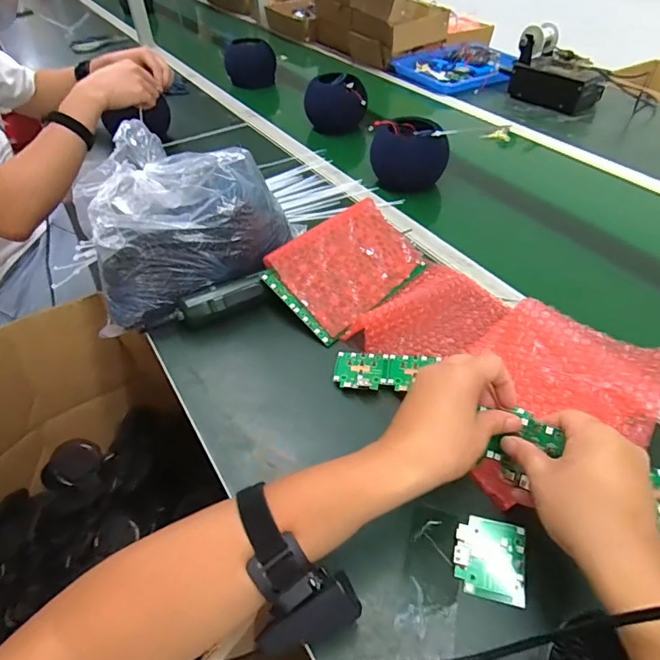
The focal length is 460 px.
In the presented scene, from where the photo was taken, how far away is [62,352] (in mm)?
823

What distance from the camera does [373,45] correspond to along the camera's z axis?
1275mm

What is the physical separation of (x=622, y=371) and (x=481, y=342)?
0.144m

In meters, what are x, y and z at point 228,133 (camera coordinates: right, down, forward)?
(-0.221, -0.427, 0.993)

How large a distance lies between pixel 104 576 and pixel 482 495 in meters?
0.309

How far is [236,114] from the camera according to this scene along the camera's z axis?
1064mm

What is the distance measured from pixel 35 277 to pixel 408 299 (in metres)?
0.777

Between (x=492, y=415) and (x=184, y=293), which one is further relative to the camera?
(x=184, y=293)

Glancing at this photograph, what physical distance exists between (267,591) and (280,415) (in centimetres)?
20.3

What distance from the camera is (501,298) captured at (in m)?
0.597

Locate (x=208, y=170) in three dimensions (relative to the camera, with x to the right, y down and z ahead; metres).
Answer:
(-0.147, -0.194, 0.556)

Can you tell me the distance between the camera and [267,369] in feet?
1.708

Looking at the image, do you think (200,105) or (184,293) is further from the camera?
(200,105)

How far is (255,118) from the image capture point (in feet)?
3.479

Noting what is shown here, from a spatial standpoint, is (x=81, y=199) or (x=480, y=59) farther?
(x=480, y=59)

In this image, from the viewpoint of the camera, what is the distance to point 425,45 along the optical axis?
4.157ft

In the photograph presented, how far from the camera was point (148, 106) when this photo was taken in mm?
801

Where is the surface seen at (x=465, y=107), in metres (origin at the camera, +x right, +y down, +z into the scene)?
(0.331, -0.543, 1.118)

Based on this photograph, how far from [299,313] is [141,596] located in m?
0.344

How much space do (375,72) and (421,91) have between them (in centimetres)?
19.0

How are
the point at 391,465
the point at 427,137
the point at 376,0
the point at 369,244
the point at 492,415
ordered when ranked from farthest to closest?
the point at 376,0 > the point at 427,137 > the point at 369,244 > the point at 492,415 > the point at 391,465

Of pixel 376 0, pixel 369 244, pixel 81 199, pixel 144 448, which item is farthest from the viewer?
pixel 376 0

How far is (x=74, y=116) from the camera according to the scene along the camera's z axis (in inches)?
28.66
